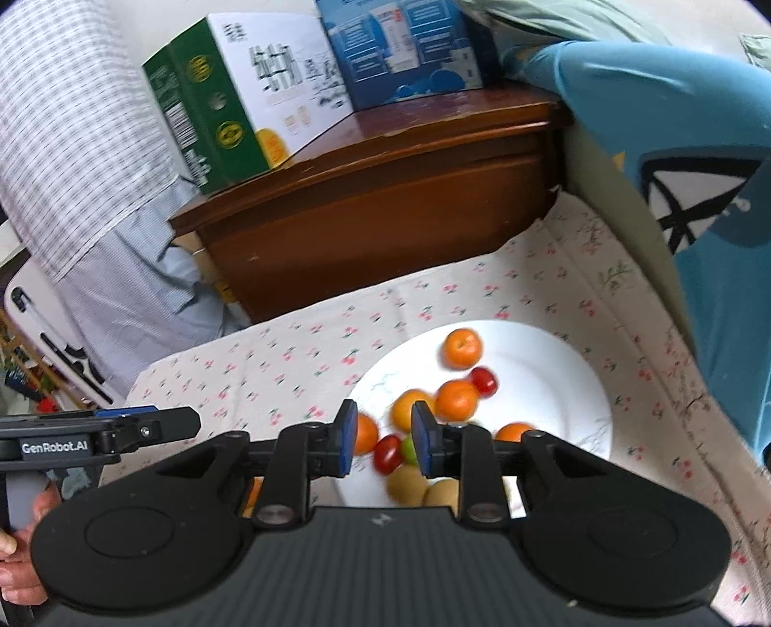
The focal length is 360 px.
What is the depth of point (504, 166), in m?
0.34
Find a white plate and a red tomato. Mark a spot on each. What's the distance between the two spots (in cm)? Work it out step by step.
White plate: at (550, 388), depth ≈ 25.1 cm
Red tomato: at (483, 379), depth ≈ 26.1 cm
Offset across the image ≈ 5.3 cm
Depth offset = 26.1 − 25.1 = 1.0 cm
Total distance = √(offset across the image² + depth offset²) = √(5.3² + 1.0²) = 5.4 cm
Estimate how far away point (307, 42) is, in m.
0.41
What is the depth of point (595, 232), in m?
0.26
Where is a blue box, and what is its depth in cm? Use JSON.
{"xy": [397, 51], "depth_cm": 43.6}
